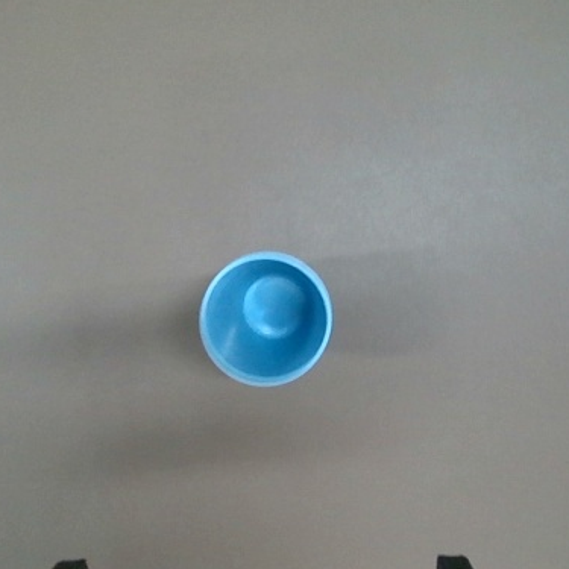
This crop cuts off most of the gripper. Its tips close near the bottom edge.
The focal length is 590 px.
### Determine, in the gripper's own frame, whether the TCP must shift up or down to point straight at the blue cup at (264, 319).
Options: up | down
up

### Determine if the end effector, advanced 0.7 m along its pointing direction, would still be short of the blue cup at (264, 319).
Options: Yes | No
No

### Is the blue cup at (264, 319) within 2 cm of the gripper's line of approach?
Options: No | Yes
No

